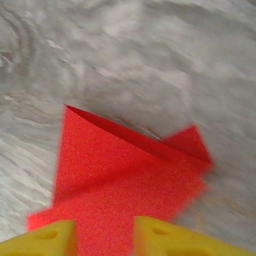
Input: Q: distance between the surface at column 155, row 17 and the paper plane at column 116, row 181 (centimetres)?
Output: 7.4 cm
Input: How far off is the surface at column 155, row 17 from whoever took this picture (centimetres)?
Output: 12.7 cm
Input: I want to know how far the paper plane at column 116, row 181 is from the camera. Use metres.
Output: 0.128 m
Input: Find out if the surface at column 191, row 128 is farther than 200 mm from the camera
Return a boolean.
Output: false
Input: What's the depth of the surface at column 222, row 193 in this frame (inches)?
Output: 4.5 in
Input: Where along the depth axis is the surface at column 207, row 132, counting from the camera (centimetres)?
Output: 11.7 cm
